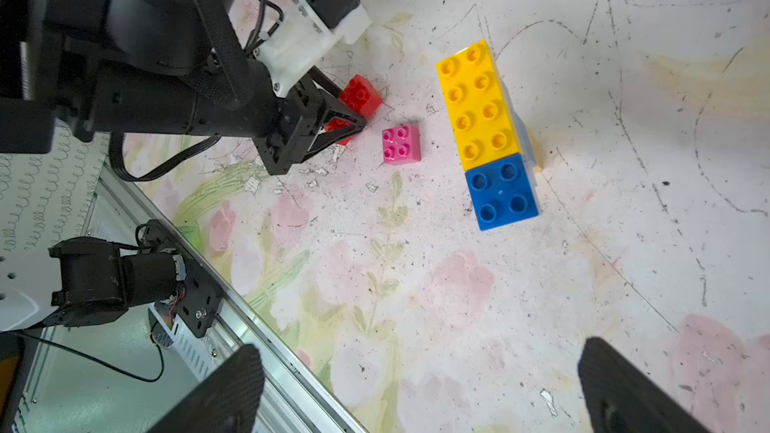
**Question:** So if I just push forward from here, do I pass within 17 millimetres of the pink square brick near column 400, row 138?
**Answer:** no

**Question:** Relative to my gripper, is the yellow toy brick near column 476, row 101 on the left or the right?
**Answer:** right

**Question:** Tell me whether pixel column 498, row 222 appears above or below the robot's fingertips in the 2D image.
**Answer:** above

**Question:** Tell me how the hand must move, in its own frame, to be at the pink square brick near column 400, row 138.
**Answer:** left: 19 millimetres, then down: 27 millimetres, then forward: 230 millimetres

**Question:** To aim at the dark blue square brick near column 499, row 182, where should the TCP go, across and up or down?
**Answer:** right: 42 millimetres, then up: 4 millimetres

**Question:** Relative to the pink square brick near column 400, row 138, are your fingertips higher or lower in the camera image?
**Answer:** lower

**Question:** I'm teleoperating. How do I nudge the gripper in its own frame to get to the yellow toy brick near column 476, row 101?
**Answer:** right: 31 millimetres, then up: 37 millimetres, then forward: 119 millimetres

